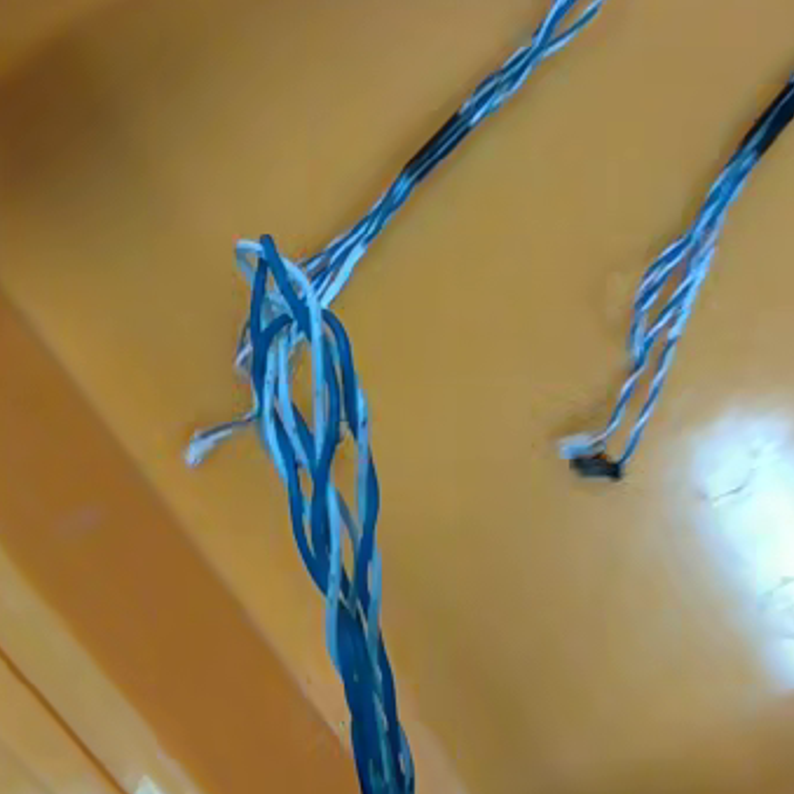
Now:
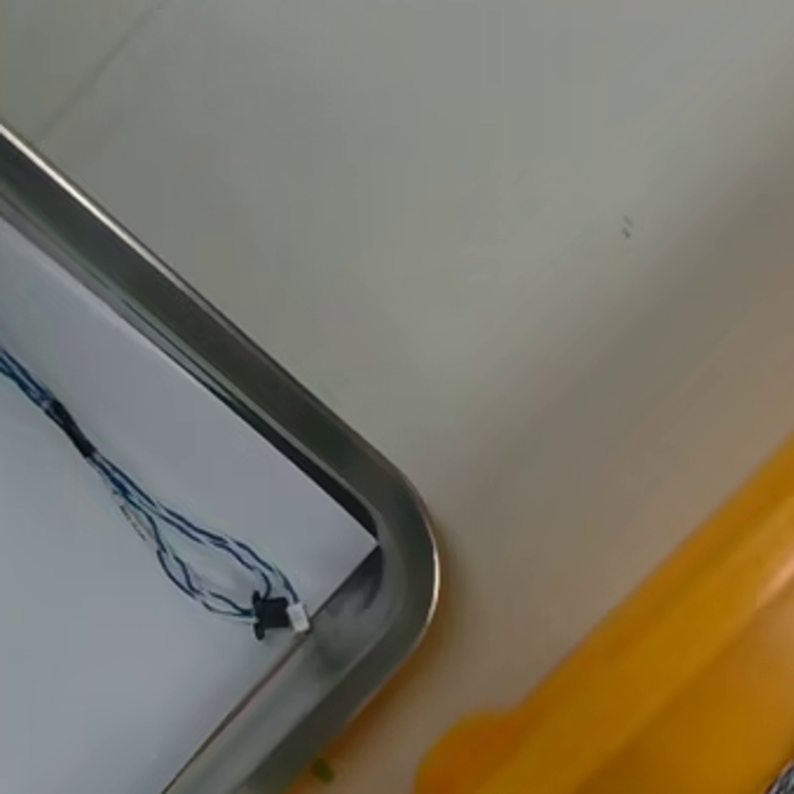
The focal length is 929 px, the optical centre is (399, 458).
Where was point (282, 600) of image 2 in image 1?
out of view
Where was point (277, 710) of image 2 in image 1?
out of view
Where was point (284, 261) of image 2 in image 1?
out of view
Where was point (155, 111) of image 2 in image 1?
out of view
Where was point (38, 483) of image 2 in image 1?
out of view
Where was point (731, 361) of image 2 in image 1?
out of view
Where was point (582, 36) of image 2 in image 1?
out of view
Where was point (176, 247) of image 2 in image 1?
out of view
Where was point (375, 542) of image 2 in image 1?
out of view
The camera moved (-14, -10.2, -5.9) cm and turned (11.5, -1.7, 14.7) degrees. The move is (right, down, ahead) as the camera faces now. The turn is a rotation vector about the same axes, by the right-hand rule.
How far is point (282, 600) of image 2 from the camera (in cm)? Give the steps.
In image 1: out of view, so can't triangulate
Depth ≈ 28.1 cm
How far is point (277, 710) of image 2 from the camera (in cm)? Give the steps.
In image 1: out of view, so can't triangulate
Depth ≈ 27.0 cm
